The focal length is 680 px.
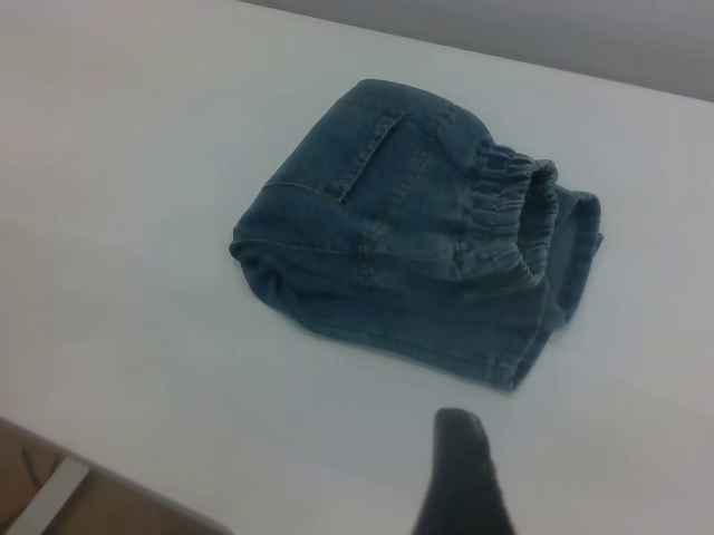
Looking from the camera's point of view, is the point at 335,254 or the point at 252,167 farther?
the point at 252,167

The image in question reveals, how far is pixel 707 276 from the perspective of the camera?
0.539 metres

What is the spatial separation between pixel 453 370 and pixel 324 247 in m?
0.124

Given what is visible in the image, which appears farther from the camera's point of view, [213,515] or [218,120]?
[218,120]

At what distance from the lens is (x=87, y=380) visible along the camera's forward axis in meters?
0.497

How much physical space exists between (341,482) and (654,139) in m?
0.453

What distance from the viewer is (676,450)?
0.444 meters

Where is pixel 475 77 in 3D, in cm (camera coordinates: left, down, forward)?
(-13.6, -21.5, 74.7)

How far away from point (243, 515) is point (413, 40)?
57.7cm

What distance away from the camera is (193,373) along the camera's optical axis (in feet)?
1.628

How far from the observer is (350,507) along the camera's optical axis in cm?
42.6

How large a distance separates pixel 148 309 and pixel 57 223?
14.1 centimetres

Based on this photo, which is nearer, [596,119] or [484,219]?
[484,219]

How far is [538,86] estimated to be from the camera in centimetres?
72.9

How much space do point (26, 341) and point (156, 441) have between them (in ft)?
0.478

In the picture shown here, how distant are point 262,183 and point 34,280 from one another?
210 millimetres

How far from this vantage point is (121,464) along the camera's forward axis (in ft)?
1.492

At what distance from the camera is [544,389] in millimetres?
477

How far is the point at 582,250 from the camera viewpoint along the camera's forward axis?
0.521 m

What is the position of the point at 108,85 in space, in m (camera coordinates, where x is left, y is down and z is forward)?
(0.263, -0.205, 0.742)

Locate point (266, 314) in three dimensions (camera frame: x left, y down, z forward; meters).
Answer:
(0.066, 0.032, 0.528)
